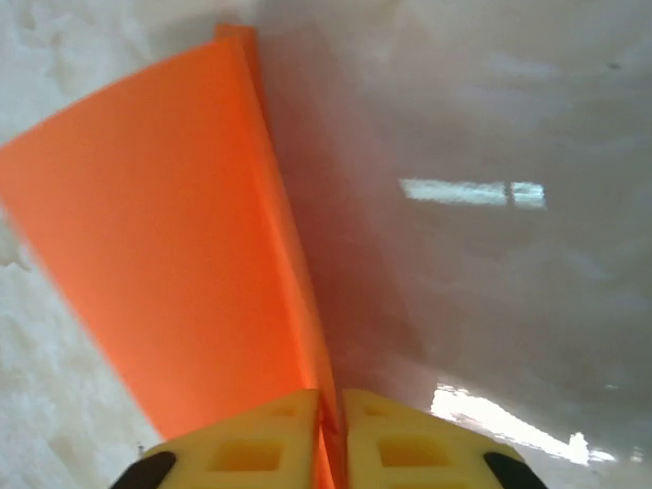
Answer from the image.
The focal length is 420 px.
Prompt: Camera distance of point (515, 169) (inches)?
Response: 3.4 inches from the camera.

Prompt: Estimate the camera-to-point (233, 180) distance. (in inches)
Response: Roughly 4.8 inches from the viewpoint.

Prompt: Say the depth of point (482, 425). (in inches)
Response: It's roughly 3.9 inches from the lens.

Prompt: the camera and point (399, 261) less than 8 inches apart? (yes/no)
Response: yes

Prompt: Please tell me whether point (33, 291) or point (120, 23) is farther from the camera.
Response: I think point (33, 291).

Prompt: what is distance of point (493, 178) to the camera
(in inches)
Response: It's roughly 3.5 inches from the lens.

